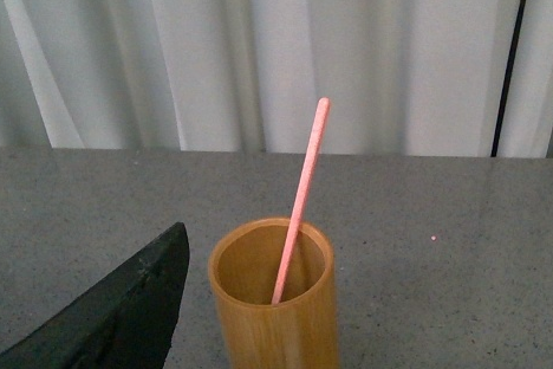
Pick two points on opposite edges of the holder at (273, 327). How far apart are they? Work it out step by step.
Actual span ~ 7.4 cm
Edges: (218, 316), (335, 311)
Apparent span = sqrt((335 - 218)**2 + (316 - 311)**2) = 117 px
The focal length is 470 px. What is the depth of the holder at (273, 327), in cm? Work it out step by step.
Depth = focal length * actual span / apparent span = 470 * 7.4 / 117 = 29.7 cm
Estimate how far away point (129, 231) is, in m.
0.526
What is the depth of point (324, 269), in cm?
31.0
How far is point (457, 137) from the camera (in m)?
0.636
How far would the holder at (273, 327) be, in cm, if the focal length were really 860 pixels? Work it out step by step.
Depth = focal length * actual span / apparent span = 860 * 7.4 / 117 = 54.4 cm
